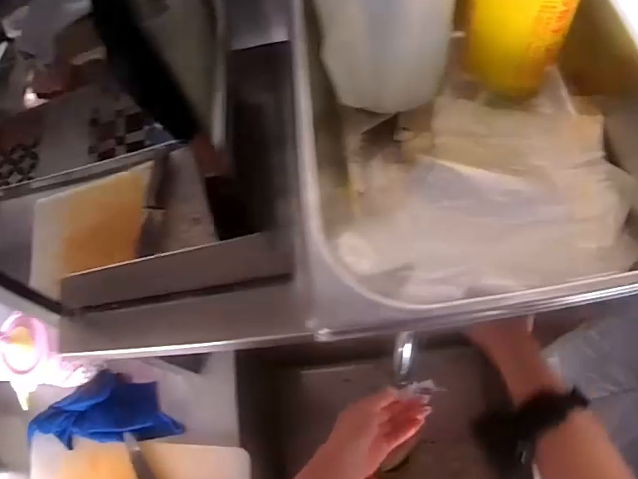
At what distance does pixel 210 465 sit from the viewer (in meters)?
0.65

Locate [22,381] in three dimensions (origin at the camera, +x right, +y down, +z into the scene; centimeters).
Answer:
(-44.2, 20.5, 64.1)

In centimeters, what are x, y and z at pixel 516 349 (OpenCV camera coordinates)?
(18.1, 10.1, 43.7)

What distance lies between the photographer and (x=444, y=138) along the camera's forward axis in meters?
0.39

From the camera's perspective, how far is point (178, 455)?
26.10 inches

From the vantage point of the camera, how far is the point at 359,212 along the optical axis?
37.5 centimetres

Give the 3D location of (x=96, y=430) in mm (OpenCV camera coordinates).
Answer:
(-348, 288, 694)

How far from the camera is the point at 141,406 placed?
0.71 meters

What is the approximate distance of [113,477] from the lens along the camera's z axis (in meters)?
0.63

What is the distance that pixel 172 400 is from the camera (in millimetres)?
714

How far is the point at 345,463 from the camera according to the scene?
474mm

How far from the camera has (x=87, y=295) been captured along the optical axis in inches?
15.69
